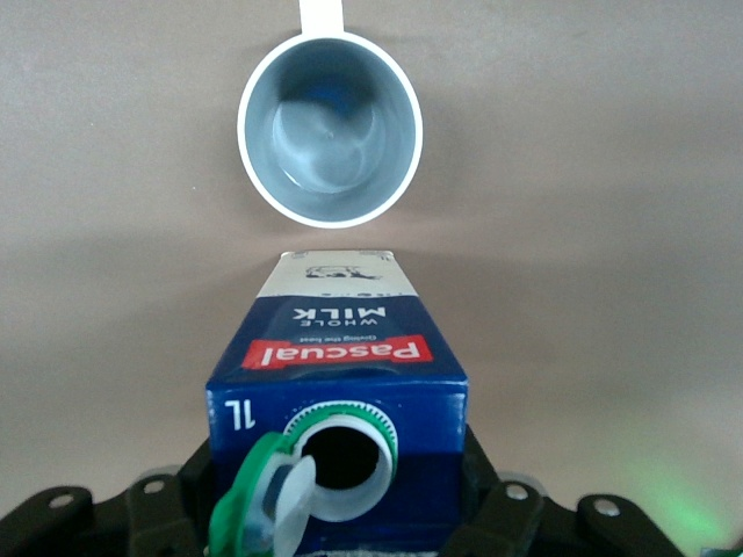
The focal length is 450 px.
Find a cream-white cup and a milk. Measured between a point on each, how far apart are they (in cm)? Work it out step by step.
Cream-white cup: at (331, 128), depth ≈ 28.5 cm
Milk: at (337, 348), depth ≈ 14.6 cm
Offset in the image plane ≈ 12.1 cm
Depth offset = 28.5 − 14.6 = 13.9 cm
Total distance = √(offset in the image plane² + depth offset²) = √(12.1² + 13.9²) = 18.4 cm
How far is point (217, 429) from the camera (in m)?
0.124
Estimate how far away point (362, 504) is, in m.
0.126
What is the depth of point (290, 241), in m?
0.306
